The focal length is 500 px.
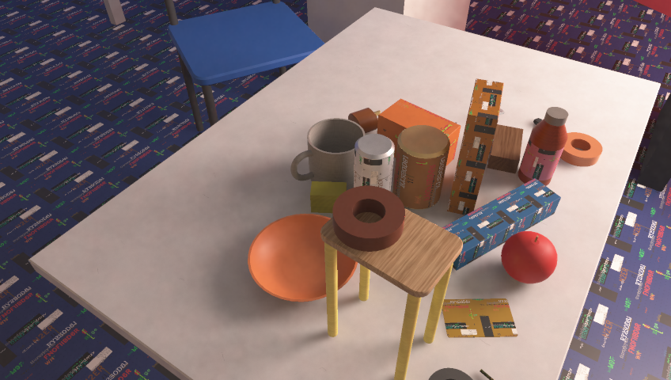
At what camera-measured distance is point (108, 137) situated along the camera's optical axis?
2.015 meters

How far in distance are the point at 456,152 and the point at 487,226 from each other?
0.671ft

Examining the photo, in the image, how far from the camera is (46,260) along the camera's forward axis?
0.691 meters

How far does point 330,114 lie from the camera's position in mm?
934

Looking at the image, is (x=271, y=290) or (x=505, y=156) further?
(x=505, y=156)

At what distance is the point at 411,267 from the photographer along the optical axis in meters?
0.449

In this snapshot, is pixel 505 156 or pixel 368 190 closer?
pixel 368 190

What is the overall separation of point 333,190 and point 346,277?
147mm

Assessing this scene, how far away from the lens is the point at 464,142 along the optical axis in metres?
0.658

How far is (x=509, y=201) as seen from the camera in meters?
0.716

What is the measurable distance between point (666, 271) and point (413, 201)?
1.206 m

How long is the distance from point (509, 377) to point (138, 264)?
19.57 inches

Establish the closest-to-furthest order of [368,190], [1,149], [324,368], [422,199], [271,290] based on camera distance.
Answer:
[368,190], [324,368], [271,290], [422,199], [1,149]

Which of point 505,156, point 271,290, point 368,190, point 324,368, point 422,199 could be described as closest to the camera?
point 368,190

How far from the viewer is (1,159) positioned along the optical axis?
75.64 inches

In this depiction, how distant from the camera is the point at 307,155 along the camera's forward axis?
74.7cm

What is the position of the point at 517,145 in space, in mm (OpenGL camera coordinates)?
(302, 74, -820)

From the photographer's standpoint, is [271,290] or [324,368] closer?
[324,368]

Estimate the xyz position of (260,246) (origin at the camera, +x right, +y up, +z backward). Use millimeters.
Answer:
(-102, -77, -679)

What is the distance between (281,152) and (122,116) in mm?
1522

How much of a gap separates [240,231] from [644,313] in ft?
4.135

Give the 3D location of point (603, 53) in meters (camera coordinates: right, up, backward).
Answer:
(1.332, 0.679, -2.465)

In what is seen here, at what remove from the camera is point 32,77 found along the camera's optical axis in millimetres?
2346
